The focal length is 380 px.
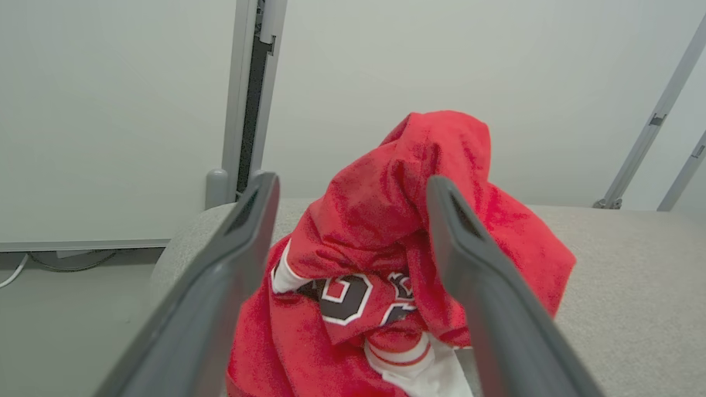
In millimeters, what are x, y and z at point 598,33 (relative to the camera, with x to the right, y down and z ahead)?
(537, -361, 785)

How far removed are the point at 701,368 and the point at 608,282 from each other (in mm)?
110

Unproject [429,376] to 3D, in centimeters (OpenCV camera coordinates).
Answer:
(5.0, 11.8, 25.9)

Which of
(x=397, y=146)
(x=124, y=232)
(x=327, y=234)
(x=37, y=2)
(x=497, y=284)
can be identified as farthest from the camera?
(x=124, y=232)

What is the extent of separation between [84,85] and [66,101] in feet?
0.128

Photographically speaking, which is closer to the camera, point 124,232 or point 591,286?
point 591,286

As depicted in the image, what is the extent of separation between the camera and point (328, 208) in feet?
0.837

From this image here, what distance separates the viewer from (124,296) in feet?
2.369

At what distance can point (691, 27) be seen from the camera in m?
0.849

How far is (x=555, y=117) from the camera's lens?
2.891ft

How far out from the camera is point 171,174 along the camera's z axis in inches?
27.01

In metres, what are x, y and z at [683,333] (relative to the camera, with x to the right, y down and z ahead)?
(0.329, 0.135, 0.373)

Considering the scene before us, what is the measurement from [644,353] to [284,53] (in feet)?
2.013

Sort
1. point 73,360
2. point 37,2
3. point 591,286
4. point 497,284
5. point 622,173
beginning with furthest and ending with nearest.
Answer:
point 622,173 → point 73,360 → point 37,2 → point 591,286 → point 497,284

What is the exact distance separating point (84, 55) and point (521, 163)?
918mm

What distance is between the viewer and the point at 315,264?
249 mm

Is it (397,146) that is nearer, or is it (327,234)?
(397,146)

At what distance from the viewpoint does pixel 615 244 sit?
508 millimetres

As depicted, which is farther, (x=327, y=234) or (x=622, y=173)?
(x=622, y=173)

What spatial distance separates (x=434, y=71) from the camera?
0.727m

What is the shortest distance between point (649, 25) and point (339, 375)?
1.022 m

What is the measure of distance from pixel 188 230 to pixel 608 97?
98.2 cm

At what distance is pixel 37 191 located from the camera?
24.60 inches
